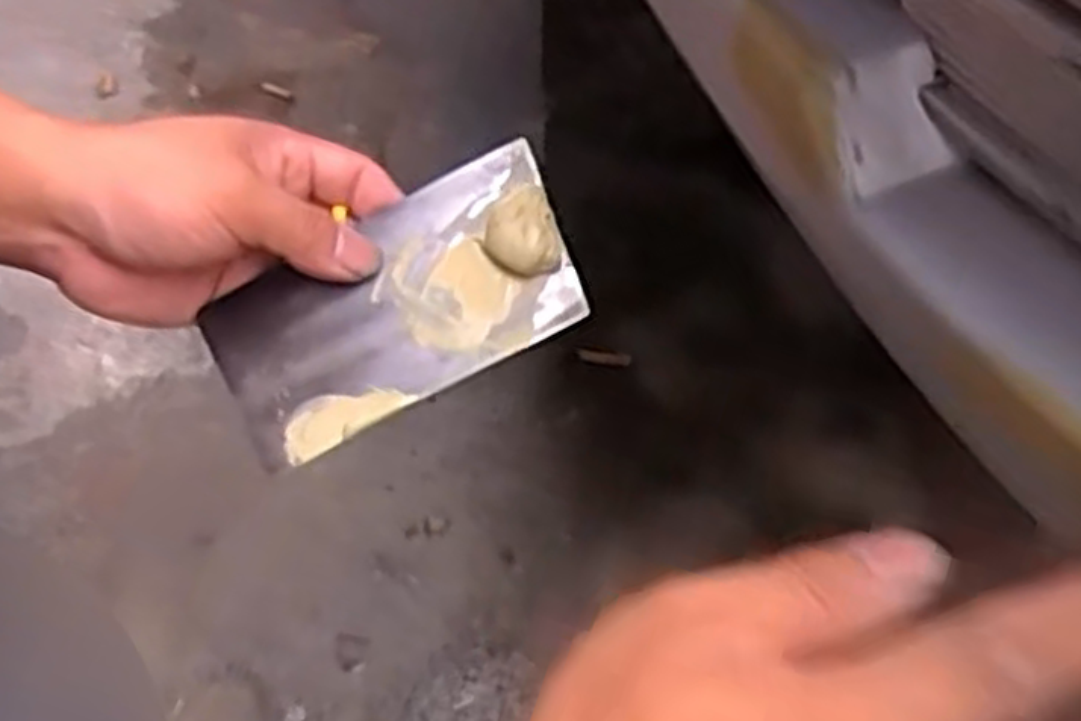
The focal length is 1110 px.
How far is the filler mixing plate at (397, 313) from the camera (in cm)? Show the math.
Edges: (239, 409), (565, 241)
Real size ≈ 13.2 cm
Size in pixels = √((565 − 239)² + (409 − 241)²) = 367 px
Distance from the camera = focal length × real size ÷ size in pixels = 1110 × 13.2 ÷ 367 = 39.9 cm
